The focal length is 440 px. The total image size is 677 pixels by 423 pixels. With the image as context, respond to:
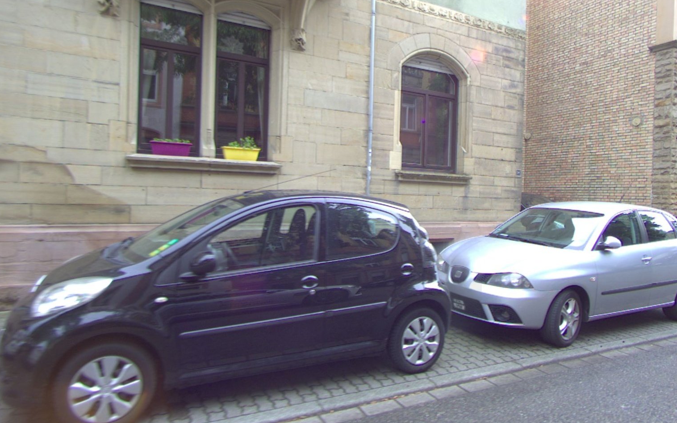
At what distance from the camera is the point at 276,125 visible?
20.5 feet

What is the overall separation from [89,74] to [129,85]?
0.46m

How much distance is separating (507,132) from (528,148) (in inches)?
284

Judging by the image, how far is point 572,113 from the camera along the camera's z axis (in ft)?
44.5

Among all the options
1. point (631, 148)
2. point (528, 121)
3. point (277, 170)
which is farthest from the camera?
point (528, 121)

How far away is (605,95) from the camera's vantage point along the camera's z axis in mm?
12607

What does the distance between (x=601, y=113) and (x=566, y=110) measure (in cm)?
115

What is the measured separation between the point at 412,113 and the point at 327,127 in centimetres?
508

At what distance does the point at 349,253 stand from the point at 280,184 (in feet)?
9.90

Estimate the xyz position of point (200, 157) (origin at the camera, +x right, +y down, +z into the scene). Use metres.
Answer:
(-1.79, -0.67, 5.70)

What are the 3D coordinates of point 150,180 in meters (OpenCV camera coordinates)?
(-2.35, -0.38, 5.53)

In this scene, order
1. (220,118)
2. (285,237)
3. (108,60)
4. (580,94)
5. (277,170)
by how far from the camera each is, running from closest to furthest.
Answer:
1. (285,237)
2. (108,60)
3. (277,170)
4. (220,118)
5. (580,94)

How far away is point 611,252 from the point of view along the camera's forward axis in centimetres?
485

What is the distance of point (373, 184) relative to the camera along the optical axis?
7247 mm

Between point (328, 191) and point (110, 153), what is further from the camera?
point (328, 191)

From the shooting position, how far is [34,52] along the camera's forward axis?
491 cm

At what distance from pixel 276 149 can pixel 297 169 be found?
0.43m

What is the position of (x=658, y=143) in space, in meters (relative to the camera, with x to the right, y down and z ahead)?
(8.43, -1.71, 11.40)

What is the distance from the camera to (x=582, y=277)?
463 centimetres

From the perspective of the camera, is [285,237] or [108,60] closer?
[285,237]

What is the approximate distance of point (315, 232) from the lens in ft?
11.0

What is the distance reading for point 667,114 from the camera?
11.3m

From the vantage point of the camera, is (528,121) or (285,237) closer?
(285,237)
